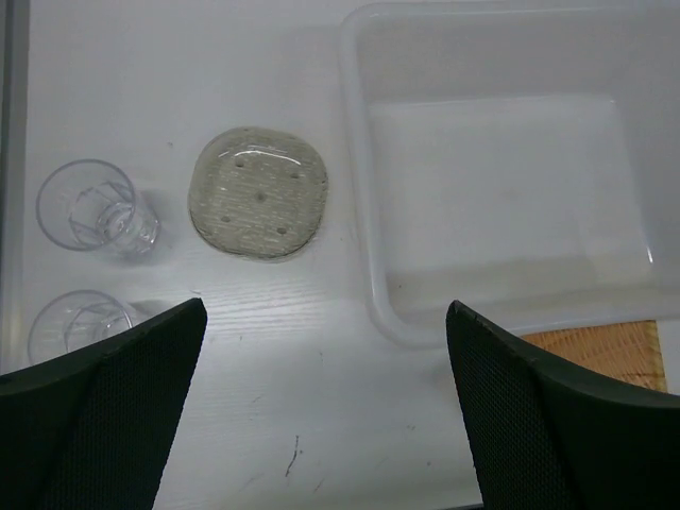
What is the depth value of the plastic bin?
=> Approximately 49.4 centimetres.
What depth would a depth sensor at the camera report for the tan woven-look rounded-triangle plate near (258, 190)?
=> Approximately 46.0 centimetres.
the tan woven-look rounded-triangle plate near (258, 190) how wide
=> Approximately 14.7 centimetres.
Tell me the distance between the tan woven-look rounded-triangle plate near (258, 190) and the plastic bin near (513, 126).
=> Approximately 30.9 centimetres.
